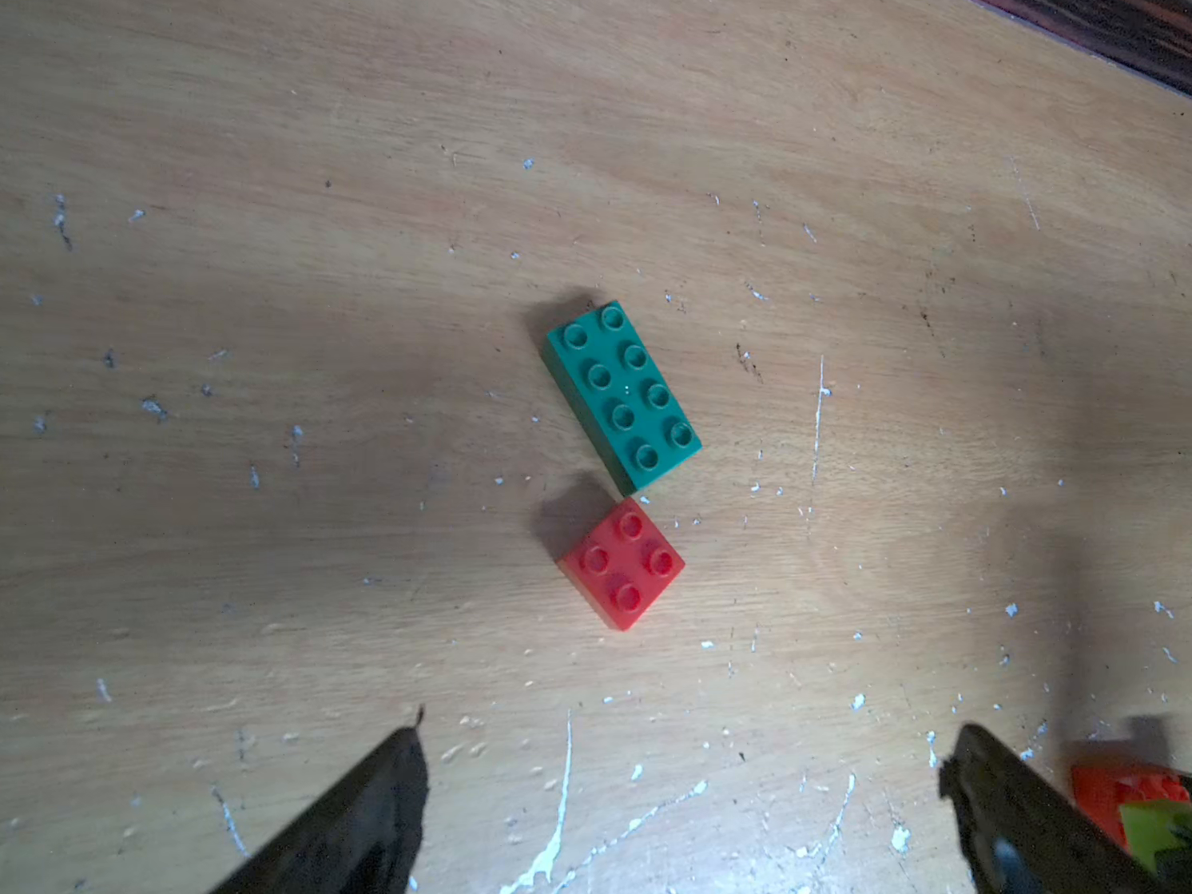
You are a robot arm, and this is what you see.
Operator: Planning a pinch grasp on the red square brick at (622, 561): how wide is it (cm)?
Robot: 3.3
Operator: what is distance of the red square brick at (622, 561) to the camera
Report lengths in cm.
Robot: 19.0
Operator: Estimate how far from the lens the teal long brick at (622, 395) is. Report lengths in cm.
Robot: 20.4
